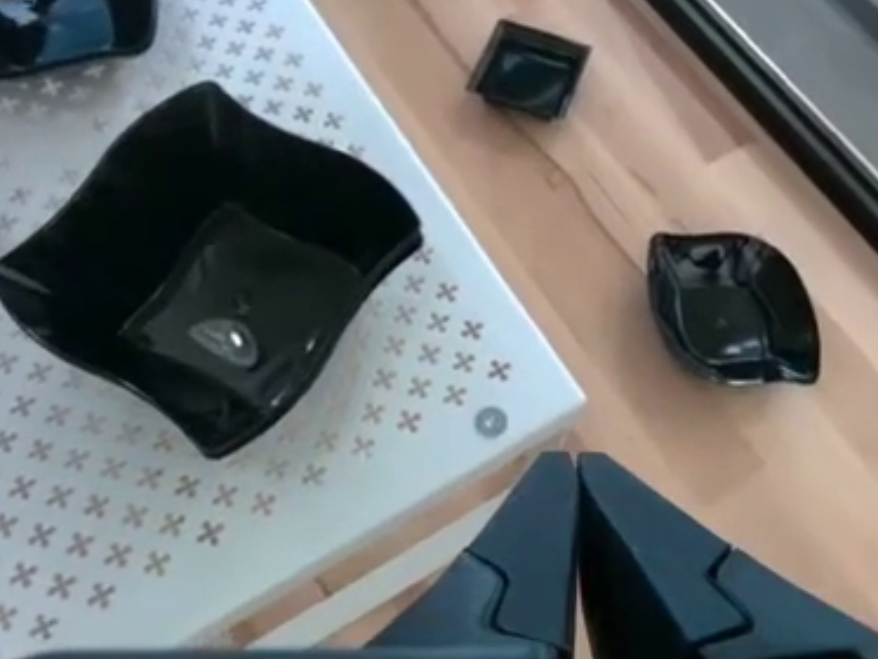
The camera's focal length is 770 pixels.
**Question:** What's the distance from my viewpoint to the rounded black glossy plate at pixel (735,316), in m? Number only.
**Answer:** 0.399

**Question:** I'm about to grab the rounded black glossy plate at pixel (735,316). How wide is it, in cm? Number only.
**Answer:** 8.4

